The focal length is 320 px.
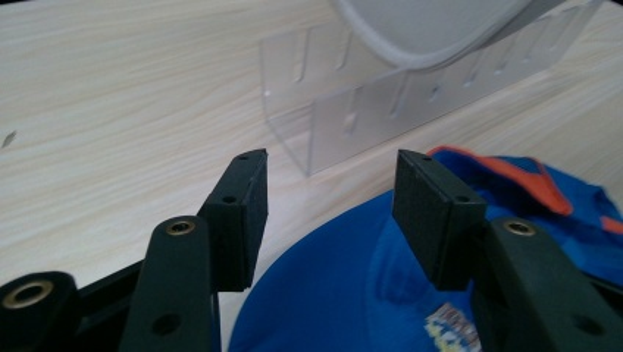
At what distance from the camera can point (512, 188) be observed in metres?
0.188

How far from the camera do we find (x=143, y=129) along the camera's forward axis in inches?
9.51

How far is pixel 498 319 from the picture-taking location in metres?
0.067

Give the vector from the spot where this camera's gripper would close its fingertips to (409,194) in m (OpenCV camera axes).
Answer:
(0.020, 0.004, -0.013)

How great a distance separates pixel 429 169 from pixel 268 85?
0.527ft

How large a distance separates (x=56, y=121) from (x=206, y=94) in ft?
0.371

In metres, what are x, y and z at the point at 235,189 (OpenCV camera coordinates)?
(-0.020, 0.004, 0.085)

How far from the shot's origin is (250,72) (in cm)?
29.3

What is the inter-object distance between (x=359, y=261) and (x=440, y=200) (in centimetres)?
8.9

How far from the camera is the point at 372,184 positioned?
0.225 meters

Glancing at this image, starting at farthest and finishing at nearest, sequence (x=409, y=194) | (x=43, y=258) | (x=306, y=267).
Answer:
(x=43, y=258), (x=306, y=267), (x=409, y=194)

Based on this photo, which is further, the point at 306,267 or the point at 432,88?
the point at 432,88

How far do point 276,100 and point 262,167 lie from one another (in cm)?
15.5

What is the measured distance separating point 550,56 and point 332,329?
0.339 m

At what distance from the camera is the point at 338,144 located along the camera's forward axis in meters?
0.213

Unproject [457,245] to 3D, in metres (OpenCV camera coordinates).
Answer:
(0.036, 0.017, 0.079)

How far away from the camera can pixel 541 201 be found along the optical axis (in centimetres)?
17.7

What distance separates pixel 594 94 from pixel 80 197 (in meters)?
0.446

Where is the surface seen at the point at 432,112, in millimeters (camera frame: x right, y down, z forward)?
(98, -52, 257)

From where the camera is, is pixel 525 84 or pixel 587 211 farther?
pixel 525 84

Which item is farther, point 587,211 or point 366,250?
point 587,211

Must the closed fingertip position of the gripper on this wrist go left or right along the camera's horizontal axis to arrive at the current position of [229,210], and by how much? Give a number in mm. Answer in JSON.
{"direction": "left", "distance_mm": 30}

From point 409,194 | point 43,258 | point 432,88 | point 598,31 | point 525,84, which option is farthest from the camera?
point 598,31

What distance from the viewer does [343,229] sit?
0.158m

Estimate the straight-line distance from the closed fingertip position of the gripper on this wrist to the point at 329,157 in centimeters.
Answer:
11.0

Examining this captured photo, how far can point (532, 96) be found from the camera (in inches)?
11.80

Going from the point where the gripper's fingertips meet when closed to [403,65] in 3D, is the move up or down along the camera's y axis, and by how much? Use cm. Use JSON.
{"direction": "up", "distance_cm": 6.9}
